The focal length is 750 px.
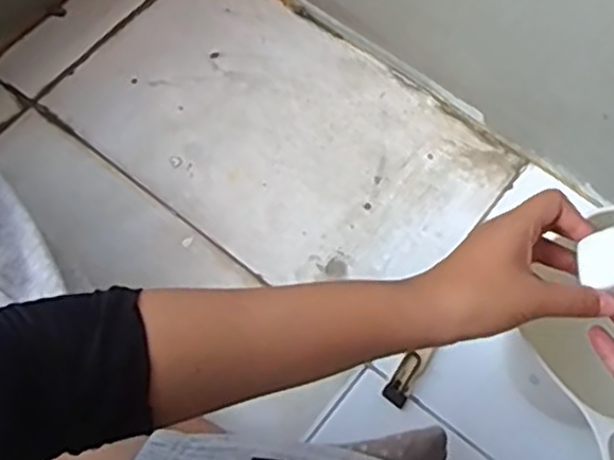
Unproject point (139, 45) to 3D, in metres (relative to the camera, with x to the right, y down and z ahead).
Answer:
(-0.166, -0.184, 0.753)

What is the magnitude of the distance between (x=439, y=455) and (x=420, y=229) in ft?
0.682

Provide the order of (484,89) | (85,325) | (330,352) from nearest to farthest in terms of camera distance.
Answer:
(85,325) < (330,352) < (484,89)

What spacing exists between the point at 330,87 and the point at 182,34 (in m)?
0.159

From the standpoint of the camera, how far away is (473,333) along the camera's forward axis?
1.393ft

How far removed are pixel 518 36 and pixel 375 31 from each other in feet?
0.542

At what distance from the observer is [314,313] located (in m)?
0.397

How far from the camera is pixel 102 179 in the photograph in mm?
692

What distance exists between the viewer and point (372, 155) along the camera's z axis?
2.285ft

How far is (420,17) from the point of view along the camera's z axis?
648mm

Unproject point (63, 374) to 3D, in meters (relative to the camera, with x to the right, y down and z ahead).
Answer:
(-0.108, 0.064, 0.338)

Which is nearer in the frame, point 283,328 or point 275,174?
point 283,328

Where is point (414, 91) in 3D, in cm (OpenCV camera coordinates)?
(10.4, -13.5, 72.7)

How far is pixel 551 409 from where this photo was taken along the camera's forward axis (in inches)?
22.82

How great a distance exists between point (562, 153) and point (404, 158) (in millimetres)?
141

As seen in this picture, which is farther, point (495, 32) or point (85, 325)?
point (495, 32)

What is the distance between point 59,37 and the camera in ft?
2.498

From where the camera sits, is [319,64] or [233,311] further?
[319,64]

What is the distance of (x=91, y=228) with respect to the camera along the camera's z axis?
2.217ft

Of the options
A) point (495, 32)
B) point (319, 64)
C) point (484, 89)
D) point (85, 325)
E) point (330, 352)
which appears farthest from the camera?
point (319, 64)

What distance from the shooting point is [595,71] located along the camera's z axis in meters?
0.550

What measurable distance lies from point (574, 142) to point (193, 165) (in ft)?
1.111

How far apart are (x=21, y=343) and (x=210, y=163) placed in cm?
38.0
